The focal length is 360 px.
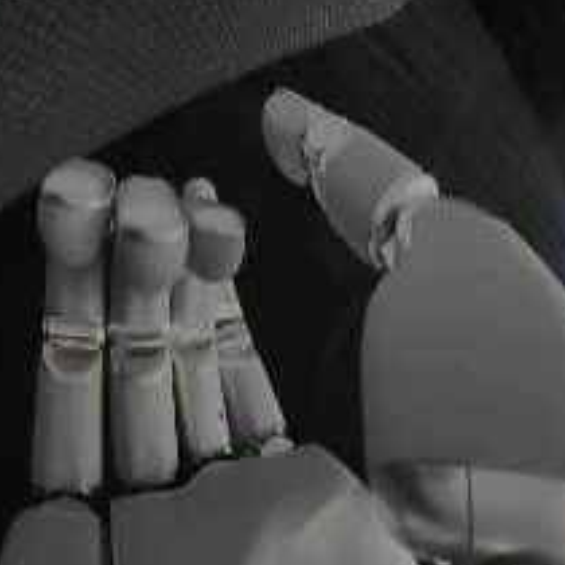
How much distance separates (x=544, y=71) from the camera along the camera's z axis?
6.906ft

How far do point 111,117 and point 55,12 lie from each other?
0.12 metres

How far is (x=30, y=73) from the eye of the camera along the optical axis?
0.502ft

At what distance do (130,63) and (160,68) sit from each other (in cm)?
3.8

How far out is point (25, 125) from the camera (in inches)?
7.05

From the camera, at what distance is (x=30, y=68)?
0.15 m

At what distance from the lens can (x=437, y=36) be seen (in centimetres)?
163.2

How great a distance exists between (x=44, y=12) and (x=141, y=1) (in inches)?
2.50

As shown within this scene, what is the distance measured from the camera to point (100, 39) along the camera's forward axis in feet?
0.58

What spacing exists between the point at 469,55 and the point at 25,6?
2293mm

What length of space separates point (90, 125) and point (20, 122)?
0.223ft

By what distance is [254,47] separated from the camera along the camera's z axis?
347mm

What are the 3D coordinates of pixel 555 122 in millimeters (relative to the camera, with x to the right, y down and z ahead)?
(2200, -989, 2289)

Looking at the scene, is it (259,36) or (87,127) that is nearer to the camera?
(87,127)

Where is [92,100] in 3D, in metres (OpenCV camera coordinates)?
(-0.132, -0.098, 0.217)

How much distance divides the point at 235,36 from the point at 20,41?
0.20m

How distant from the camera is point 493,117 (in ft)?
6.08

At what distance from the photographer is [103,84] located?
21.3cm

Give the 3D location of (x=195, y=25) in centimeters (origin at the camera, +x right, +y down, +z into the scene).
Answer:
(-6.7, -15.3, 23.9)
